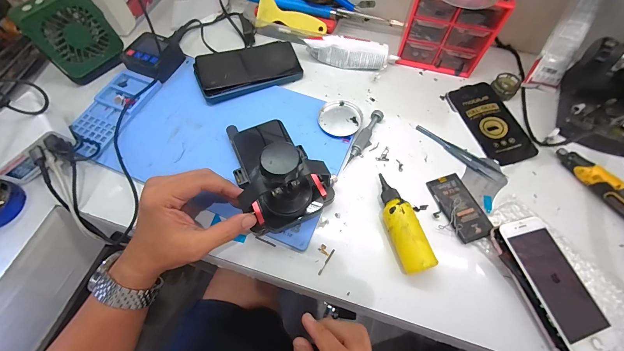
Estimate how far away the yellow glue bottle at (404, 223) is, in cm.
32.7
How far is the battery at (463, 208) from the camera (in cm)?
34.8
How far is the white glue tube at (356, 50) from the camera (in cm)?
45.4
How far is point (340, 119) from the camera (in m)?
0.403
